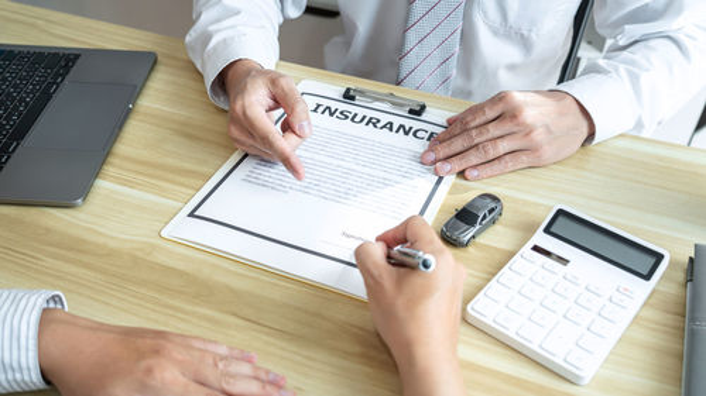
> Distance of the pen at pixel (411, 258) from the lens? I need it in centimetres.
Around 72.0cm
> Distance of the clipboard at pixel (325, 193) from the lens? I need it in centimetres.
Around 85.2cm
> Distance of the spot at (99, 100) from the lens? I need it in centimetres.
Around 97.0cm
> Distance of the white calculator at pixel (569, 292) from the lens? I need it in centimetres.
Around 74.6cm
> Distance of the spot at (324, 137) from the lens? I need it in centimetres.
Around 92.7cm
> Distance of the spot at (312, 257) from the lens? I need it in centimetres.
Around 78.7cm
